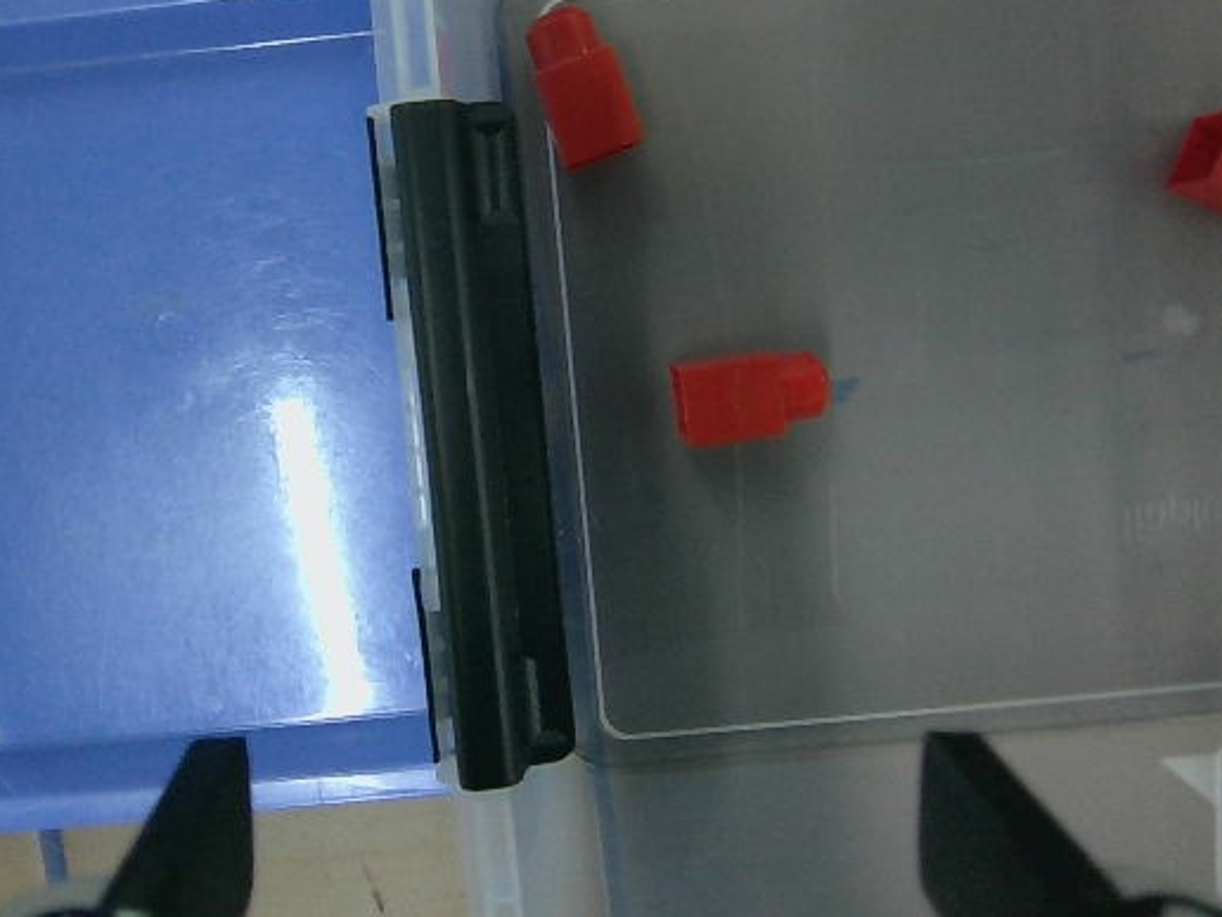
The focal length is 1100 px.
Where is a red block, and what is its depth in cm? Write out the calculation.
Position in the image: (581, 81)
Edge pixels: (557, 11), (605, 155)
Size in the image = sqrt((605 - 557)^2 + (155 - 11)^2) = 152 px
Real size: about 5.8 cm
Depth = focal length * real size / size in the image = 1100 * 5.8 / 152 = 42.0 cm
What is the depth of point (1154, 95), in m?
0.44
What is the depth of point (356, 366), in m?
0.46
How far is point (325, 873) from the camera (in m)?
0.47
